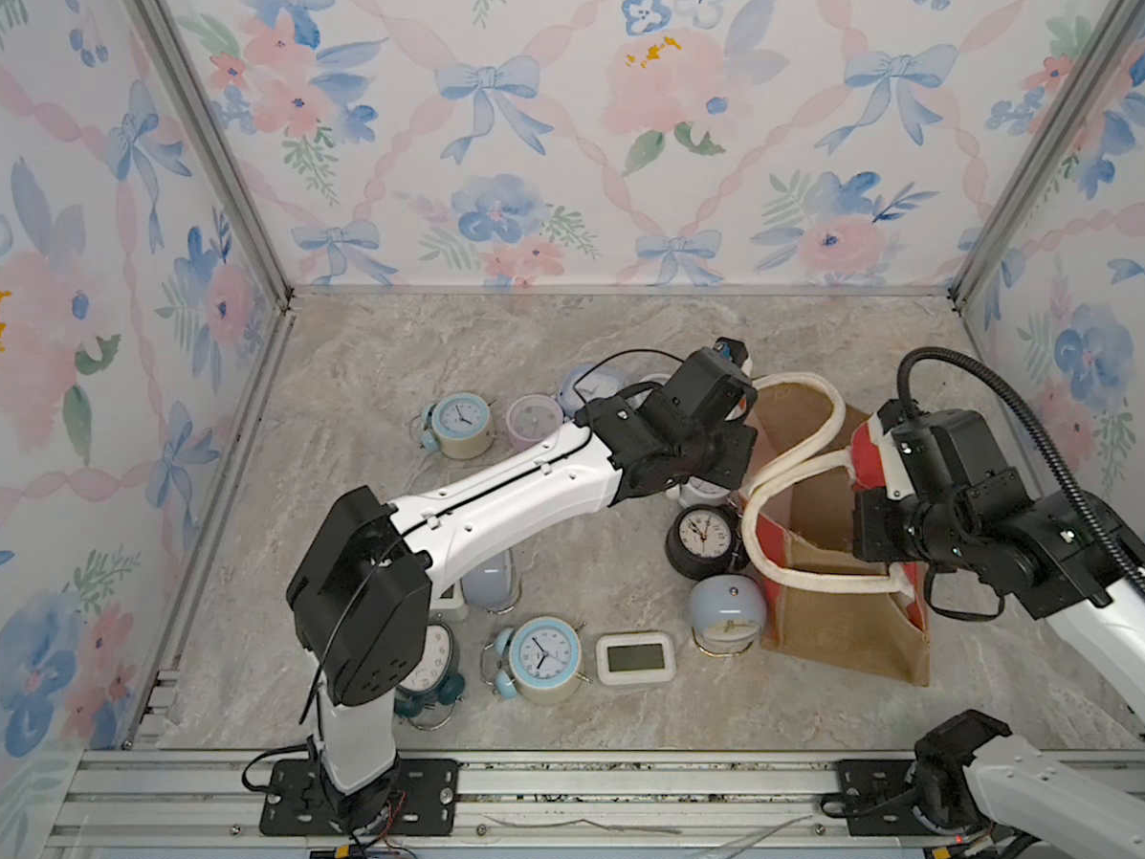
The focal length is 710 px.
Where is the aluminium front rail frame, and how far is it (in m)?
(535, 805), 0.764 m
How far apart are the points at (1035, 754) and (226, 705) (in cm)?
82.9
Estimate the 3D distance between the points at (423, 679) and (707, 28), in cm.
87.3
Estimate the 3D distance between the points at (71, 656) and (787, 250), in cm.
112.8
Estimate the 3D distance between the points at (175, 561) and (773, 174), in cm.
102.5
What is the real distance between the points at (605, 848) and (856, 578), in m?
0.384
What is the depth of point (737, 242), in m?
1.205
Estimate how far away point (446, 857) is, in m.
0.725
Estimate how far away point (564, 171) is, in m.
1.095
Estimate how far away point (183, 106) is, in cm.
95.7
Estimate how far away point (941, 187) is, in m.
1.113
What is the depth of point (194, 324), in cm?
102.2
